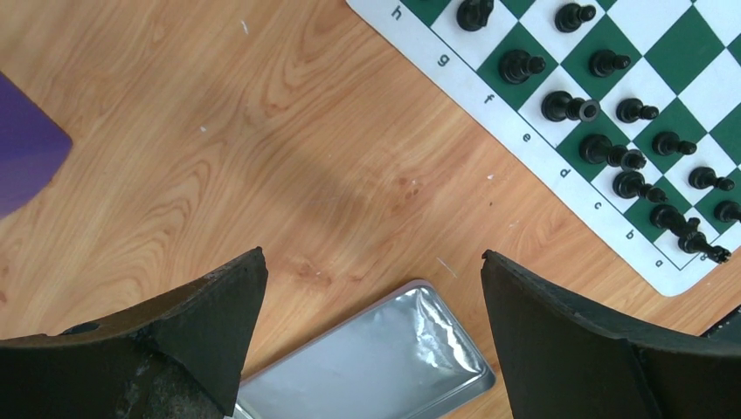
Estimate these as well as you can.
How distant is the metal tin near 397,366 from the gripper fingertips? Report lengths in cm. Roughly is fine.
About 18 cm

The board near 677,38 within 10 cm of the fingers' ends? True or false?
False

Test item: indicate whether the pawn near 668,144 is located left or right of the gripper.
Right

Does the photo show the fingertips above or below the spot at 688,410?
Above

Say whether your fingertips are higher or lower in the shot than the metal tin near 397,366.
Higher

